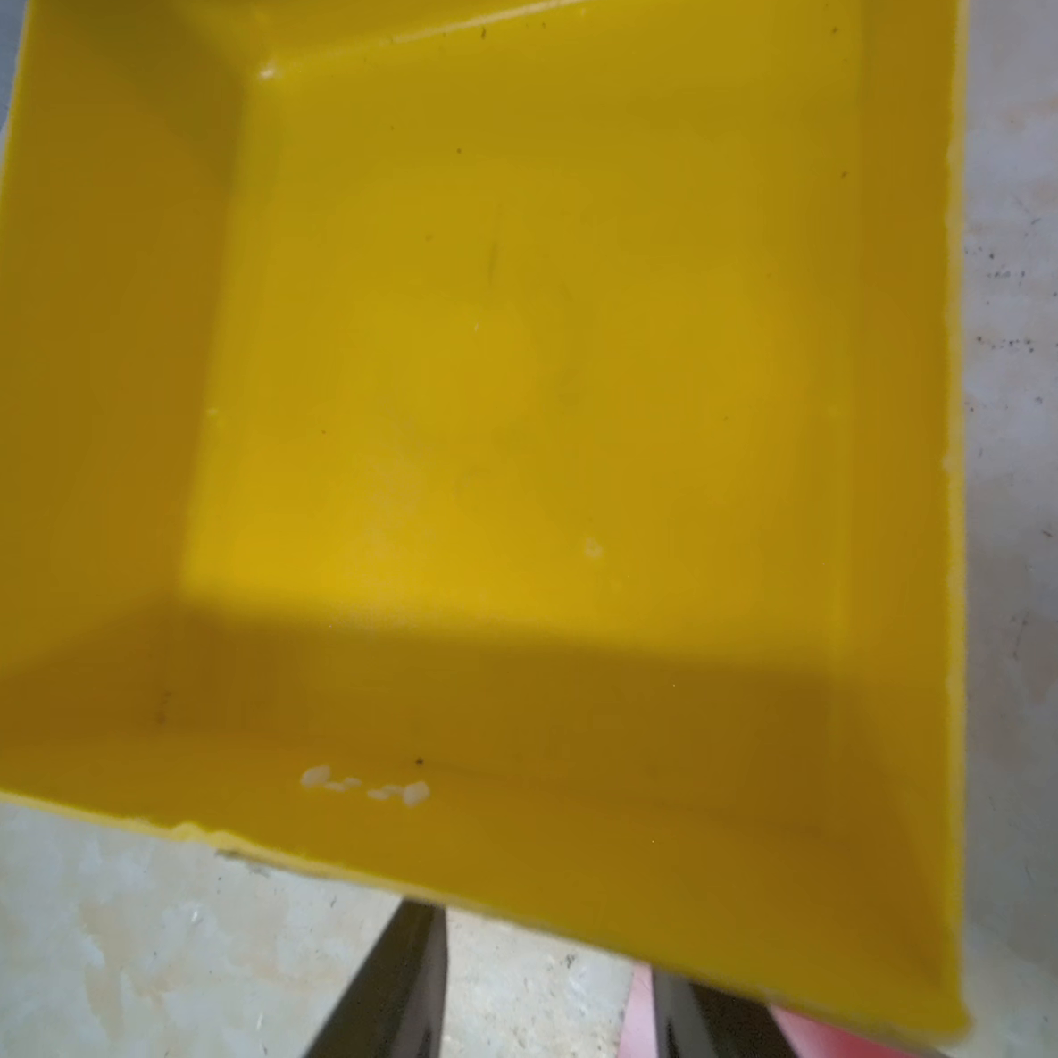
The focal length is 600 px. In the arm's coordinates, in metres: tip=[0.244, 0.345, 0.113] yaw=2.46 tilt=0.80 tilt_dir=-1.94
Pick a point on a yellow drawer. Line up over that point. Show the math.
Yellow drawer: pixel (495, 357)
Spot straight below the gripper: (651, 817)
Error right in the image: about -0.024 m
Error up in the image: about 0.106 m
Image right, in the arm's axes = (cos(yaw), sin(yaw)) = (cos(2.46), sin(2.46)) = (-0.777, 0.630)
Image up, in the arm's axes = (-sin(yaw), cos(yaw)) = (-0.630, -0.777)
Move = error right * image right + error up * image up = -0.024 * (-0.777, 0.630) + 0.106 * (-0.630, -0.777) = (-0.048, -0.097) m
Goal = tip + move = (0.244, 0.345) + (-0.048, -0.097) = (0.196, 0.248) m
Length of the move = sqrt((-0.048)^2 + (-0.097)^2) = 0.108 m
Already lined up (within 0.02 m)? 0.108 >= 0.02, so no
